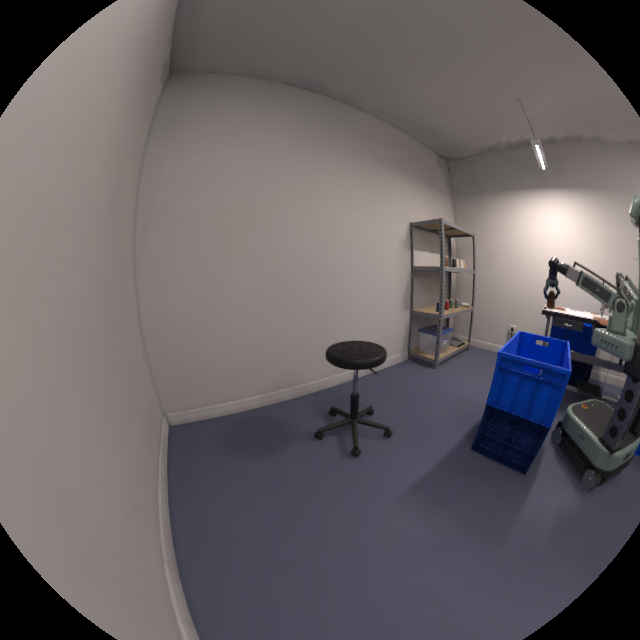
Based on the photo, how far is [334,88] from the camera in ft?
4.180

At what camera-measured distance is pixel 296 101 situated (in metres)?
1.288

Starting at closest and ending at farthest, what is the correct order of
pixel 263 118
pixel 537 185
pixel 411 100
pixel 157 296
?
pixel 157 296 < pixel 263 118 < pixel 411 100 < pixel 537 185

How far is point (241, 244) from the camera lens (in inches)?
53.58

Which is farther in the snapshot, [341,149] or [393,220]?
[393,220]

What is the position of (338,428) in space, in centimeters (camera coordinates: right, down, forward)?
(11.8, 69.4, 134.7)

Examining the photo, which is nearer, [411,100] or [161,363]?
[161,363]

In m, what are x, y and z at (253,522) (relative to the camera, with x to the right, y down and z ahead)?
(-0.279, 0.849, 0.662)

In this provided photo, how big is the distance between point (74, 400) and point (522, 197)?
374.6 centimetres

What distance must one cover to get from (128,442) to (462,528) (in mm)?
1376

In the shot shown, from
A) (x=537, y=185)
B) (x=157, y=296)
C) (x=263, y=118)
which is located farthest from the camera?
(x=537, y=185)

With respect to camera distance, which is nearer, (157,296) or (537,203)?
(157,296)

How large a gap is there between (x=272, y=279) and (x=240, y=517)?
139.9cm

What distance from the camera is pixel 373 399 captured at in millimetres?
1671

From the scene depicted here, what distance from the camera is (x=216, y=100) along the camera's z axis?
993 mm

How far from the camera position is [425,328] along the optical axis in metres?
2.381

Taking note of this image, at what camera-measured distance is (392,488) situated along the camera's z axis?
0.835m

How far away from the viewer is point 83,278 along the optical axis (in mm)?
436

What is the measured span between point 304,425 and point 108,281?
4.489 feet

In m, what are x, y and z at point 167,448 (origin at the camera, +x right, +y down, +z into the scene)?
(-0.937, 0.790, 1.028)

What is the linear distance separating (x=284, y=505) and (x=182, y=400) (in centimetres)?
98.3

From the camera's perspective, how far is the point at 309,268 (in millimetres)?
1641

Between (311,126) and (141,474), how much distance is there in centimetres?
245.7
